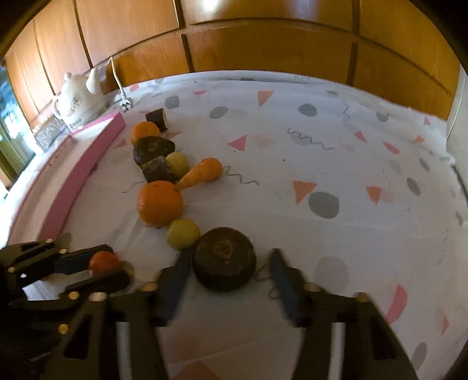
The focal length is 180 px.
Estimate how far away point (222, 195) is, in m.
0.16
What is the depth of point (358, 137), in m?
0.20
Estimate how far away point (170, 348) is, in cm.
8.6
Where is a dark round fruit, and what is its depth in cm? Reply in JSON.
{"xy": [224, 267], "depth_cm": 10.3}
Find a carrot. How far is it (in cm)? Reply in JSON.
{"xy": [202, 172], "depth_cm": 15.5}
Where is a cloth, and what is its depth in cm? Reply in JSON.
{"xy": [336, 163], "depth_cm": 17.4}
